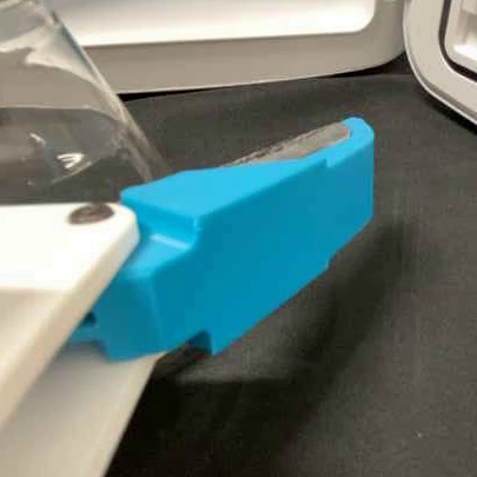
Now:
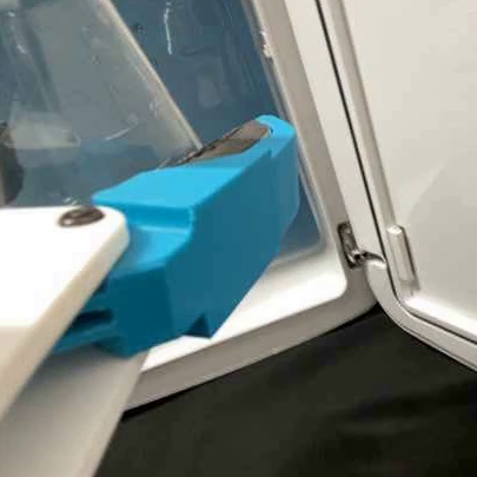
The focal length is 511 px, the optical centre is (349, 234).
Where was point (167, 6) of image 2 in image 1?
out of view
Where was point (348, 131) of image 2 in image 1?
out of view
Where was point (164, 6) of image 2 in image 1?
out of view
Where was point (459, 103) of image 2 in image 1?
out of view
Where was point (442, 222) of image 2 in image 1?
out of view
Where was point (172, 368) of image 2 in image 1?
[124, 55]
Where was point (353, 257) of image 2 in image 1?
out of view
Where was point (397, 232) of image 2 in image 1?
out of view
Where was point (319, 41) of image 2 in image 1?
out of view
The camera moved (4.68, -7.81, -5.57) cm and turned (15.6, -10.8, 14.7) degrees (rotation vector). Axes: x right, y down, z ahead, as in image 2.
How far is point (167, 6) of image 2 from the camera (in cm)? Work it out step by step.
Match in image 1: out of view, so can't triangulate
Depth: about 43.5 cm
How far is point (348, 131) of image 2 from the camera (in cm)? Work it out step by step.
Match in image 1: out of view, so can't triangulate
Depth: about 27.3 cm
